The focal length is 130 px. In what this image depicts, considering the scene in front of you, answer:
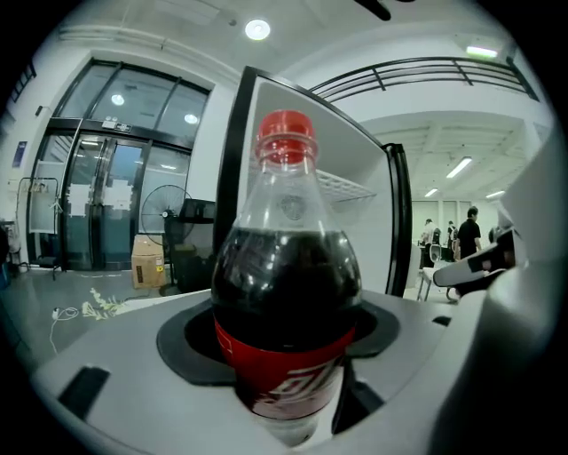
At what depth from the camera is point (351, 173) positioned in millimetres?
397

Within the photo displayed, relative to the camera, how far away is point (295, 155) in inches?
3.14

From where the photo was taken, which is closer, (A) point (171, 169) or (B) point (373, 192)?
(B) point (373, 192)

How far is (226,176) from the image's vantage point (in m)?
0.125

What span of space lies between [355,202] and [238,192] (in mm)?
384

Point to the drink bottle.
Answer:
(287, 292)

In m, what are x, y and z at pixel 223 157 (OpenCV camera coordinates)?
(-0.061, -0.068, 0.123)

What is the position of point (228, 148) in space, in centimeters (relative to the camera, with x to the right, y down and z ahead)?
(-5.7, -7.9, 12.5)

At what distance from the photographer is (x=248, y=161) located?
5.36 inches

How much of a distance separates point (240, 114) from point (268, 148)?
0.335 feet

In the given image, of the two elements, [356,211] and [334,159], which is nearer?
[334,159]

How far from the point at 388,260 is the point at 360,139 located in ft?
1.029

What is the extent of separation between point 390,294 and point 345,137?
1.386ft

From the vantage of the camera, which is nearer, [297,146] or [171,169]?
[297,146]

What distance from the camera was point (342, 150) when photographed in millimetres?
303

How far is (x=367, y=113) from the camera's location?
51.44 inches

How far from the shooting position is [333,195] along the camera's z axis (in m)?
0.385

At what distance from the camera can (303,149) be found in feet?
0.264
